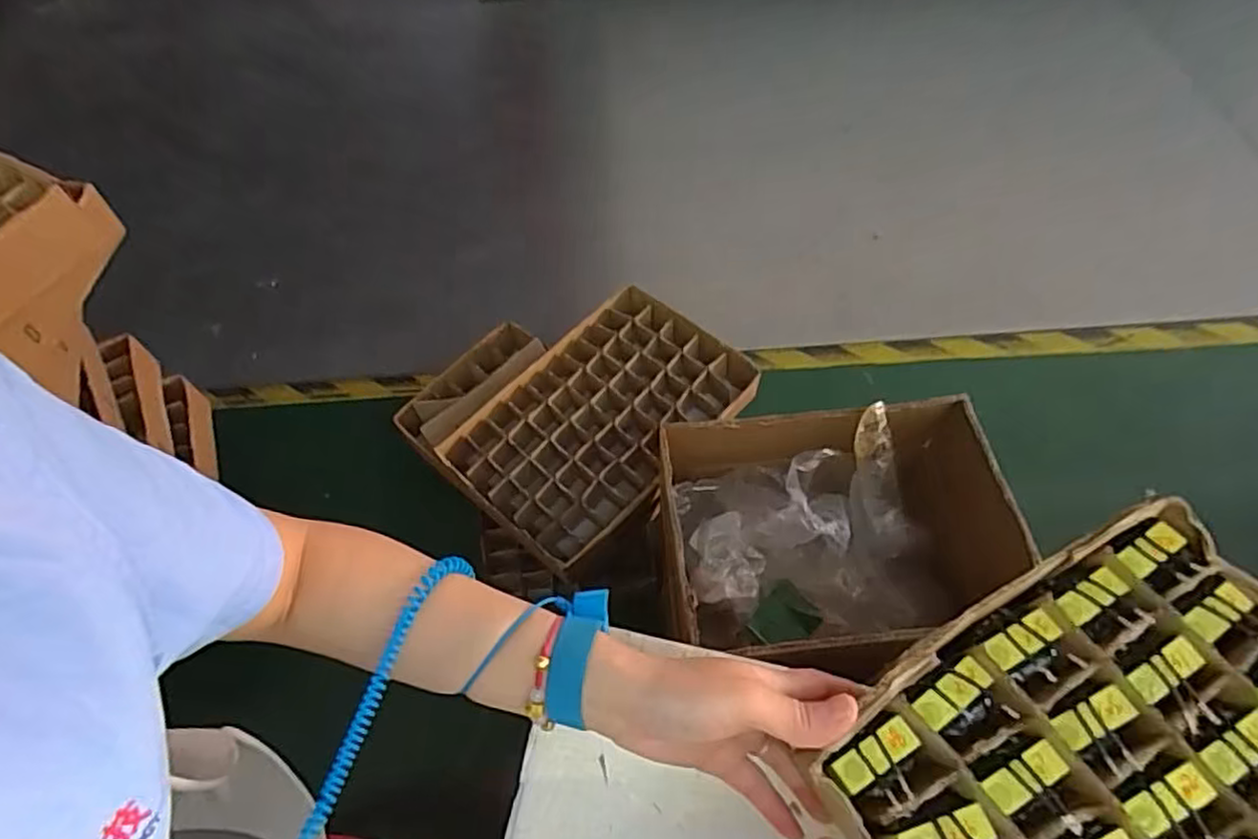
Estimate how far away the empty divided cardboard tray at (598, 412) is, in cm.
97.0
